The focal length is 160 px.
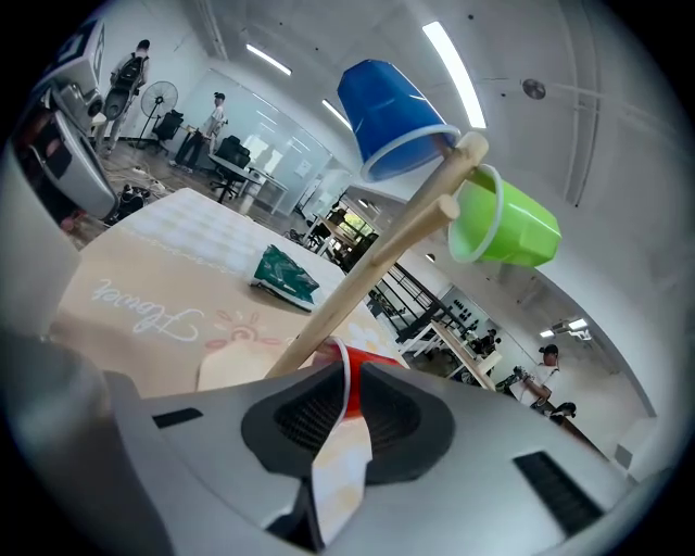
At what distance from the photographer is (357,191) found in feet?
17.588

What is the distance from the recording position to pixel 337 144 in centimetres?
445.3

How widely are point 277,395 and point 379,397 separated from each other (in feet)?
0.190

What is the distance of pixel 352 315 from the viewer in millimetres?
553

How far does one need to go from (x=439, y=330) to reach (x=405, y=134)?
236.8 centimetres

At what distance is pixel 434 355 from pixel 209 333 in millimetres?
4108

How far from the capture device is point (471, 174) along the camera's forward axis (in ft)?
0.297

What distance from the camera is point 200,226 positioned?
1.112ft

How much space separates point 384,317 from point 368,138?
2907 mm

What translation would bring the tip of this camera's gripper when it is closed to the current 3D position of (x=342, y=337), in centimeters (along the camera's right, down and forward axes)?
(-1.3, 8.9, 30.3)

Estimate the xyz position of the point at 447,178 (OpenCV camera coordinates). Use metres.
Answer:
(0.066, -0.069, 0.090)

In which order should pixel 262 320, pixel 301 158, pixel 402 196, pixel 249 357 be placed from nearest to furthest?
pixel 249 357 → pixel 262 320 → pixel 402 196 → pixel 301 158

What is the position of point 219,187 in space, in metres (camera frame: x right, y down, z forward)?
(-3.047, -2.211, 2.929)

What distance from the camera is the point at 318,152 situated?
4.520 metres

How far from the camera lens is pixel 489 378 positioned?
1.528 m

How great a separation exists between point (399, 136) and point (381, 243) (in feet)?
0.216

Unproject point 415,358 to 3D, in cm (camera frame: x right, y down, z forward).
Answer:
(114.8, 136.4, 264.7)

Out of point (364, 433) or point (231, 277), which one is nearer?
point (364, 433)

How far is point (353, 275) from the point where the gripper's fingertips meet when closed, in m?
0.060

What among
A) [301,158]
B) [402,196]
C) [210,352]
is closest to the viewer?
[210,352]

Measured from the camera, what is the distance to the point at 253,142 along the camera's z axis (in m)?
3.479

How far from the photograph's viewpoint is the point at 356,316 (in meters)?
0.570

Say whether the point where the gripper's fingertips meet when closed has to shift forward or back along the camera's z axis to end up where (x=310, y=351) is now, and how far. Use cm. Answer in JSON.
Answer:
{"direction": "forward", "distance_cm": 2.9}

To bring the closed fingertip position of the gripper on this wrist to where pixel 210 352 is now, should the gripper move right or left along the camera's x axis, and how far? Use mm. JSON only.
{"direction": "left", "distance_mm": 173}

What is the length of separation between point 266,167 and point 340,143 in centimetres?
248.2

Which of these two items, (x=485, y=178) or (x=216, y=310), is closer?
(x=485, y=178)

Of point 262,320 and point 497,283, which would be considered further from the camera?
point 497,283
